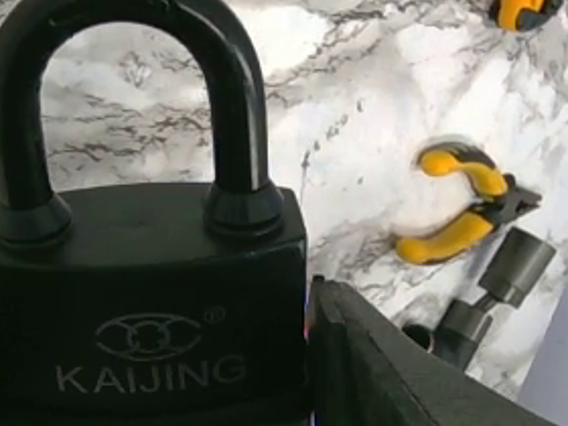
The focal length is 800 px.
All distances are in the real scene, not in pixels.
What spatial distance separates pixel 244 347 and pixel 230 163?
3.0 cm

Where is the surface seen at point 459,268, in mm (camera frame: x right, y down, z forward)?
(98, 32, 467)

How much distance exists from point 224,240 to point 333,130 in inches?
7.65

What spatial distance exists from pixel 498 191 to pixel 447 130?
0.057 meters

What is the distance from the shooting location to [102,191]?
134 millimetres

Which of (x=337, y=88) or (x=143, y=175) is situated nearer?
(x=143, y=175)

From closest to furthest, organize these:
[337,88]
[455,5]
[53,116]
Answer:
[53,116] → [337,88] → [455,5]

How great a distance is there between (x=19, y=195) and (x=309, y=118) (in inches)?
7.40

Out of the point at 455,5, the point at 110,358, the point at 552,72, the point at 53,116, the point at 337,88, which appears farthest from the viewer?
the point at 552,72

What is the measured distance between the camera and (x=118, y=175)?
23.4 cm

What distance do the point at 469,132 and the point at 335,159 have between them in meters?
0.112

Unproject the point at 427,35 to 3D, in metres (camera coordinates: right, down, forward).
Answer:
(0.058, -0.074, 0.337)

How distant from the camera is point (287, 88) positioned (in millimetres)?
279

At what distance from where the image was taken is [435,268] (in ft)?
1.444

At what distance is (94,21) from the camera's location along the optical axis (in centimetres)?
10.9

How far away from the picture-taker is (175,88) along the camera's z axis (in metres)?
0.237

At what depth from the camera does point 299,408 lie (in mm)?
138

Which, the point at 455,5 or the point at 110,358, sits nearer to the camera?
the point at 110,358

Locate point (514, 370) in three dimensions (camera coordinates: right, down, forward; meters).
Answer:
(0.175, 0.121, 0.636)

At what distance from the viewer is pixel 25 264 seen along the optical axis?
0.116 metres

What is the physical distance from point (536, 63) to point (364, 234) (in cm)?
14.9

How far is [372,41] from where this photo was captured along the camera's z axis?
30.8 cm

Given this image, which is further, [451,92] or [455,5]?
[451,92]
